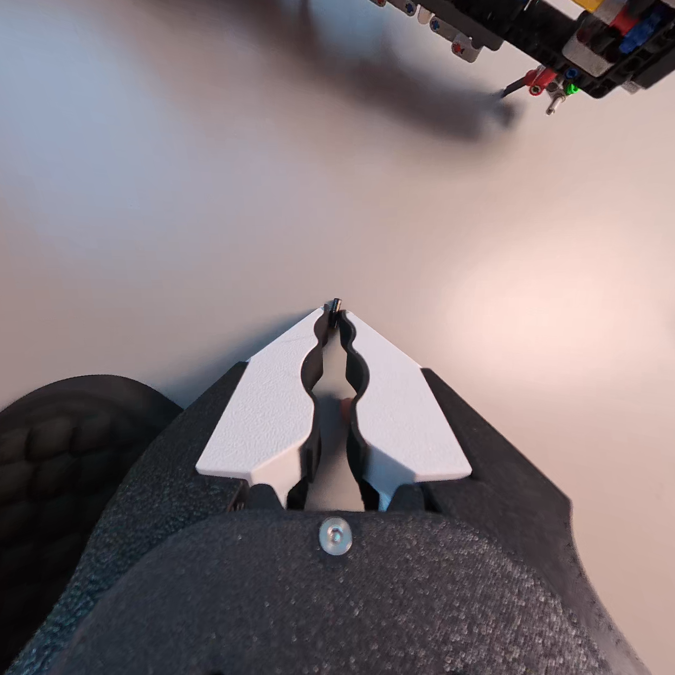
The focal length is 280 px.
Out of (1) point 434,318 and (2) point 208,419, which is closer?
(2) point 208,419

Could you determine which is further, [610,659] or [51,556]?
[51,556]

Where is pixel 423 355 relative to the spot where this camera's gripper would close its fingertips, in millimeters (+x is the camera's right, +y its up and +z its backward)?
(48, -25, -6)

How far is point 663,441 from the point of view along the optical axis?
0.17m

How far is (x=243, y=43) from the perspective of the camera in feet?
0.54

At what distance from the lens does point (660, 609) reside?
15.8 cm

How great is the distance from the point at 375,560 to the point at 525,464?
42mm

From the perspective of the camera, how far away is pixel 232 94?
0.16m

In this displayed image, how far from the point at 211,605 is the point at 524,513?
0.06 metres

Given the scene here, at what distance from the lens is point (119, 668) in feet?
0.12

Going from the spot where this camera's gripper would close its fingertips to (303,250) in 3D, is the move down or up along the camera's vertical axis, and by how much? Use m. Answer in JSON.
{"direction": "up", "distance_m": 0.034}

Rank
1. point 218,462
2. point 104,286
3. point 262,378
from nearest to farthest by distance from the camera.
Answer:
point 218,462, point 262,378, point 104,286

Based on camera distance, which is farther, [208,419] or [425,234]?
[425,234]

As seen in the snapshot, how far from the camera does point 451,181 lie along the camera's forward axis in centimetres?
17.0

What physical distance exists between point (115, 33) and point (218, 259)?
141 mm

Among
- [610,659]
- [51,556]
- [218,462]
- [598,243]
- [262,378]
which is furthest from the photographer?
[598,243]

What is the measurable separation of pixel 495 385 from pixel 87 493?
20.3cm

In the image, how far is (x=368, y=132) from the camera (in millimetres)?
168

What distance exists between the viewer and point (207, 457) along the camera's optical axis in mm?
66

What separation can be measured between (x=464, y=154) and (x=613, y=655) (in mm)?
208

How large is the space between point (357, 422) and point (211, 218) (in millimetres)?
139

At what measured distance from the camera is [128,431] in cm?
12.4

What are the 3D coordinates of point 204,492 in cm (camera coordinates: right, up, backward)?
(-2.8, -3.3, -6.0)

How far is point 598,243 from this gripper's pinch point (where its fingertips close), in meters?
0.17

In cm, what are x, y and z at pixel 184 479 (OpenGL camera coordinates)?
(-3.3, -3.1, -6.2)

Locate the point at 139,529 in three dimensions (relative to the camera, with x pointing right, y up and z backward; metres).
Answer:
(-0.037, -0.036, -0.054)

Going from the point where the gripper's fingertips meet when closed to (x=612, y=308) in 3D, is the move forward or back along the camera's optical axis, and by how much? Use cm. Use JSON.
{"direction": "forward", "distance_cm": 2.0}
